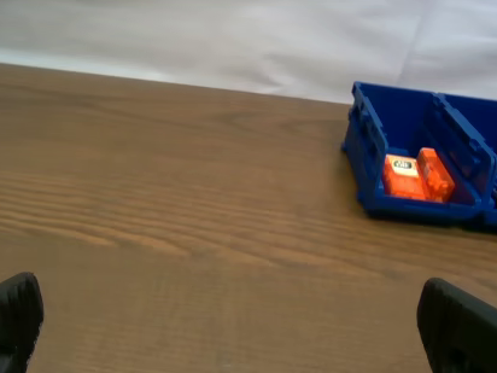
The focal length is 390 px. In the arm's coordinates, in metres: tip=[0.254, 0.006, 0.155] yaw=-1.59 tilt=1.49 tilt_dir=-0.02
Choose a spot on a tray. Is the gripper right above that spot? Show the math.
Tray: at (472, 210)
Going straight down, the gripper lands: below the image
Error right in the image ≈ 0.228 m
Error up in the image ≈ 0.227 m
Image right, in the arm's axes = (cos(yaw), sin(yaw)) = (cos(-1.59), sin(-1.59)) = (-0.019, -1.000)
Image up, in the arm's axes = (-sin(yaw), cos(yaw)) = (1.000, -0.019)
Move = error right · image right + error up · image up = 0.228 · (-0.019, -1.000) + 0.227 · (1.000, -0.019) = (0.223, -0.232) m
New position = tip + move = (0.254, 0.006) + (0.223, -0.232) = (0.477, -0.226) m
Length of the move = √(0.223² + (-0.232)²) = 0.322 m
Lined up (within 0.02 m)? 0.322 ≥ 0.02, so no
